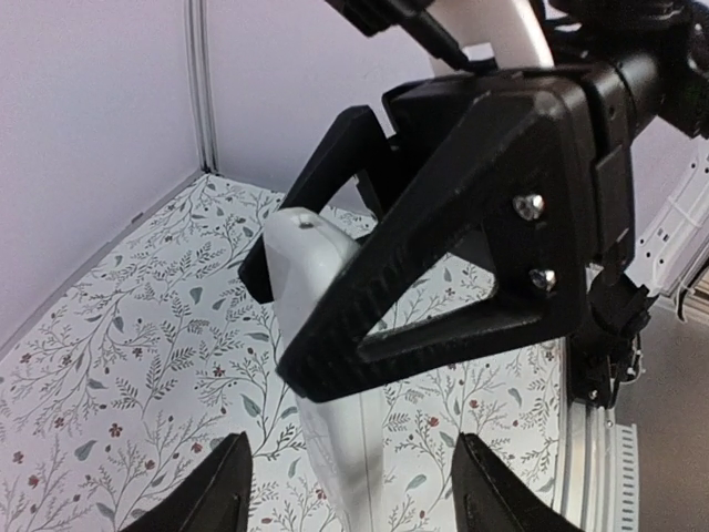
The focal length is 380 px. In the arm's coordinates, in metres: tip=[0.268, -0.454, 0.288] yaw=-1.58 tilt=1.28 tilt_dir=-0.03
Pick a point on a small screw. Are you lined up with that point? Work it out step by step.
Small screw: at (527, 205)
Where the gripper would land if lowered vertically: (349, 465)
Offset right in the image ≈ 0.033 m
Offset up in the image ≈ 0.030 m
Image right, in the arm's axes = (cos(yaw), sin(yaw)) = (cos(-1.58), sin(-1.58)) = (-0.009, -1.000)
Image up, in the arm's axes = (-sin(yaw), cos(yaw)) = (1.000, -0.009)
Move = offset right × image right + offset up × image up = 0.033 × (-0.009, -1.000) + 0.030 × (1.000, -0.009) = (0.030, -0.033) m
Goal = tip + move = (0.268, -0.454) + (0.030, -0.033) = (0.298, -0.487) m
Length of the move = √(0.030² + (-0.033)²) = 0.045 m
Lined up (within 0.02 m)? 0.045 ≥ 0.02, so no
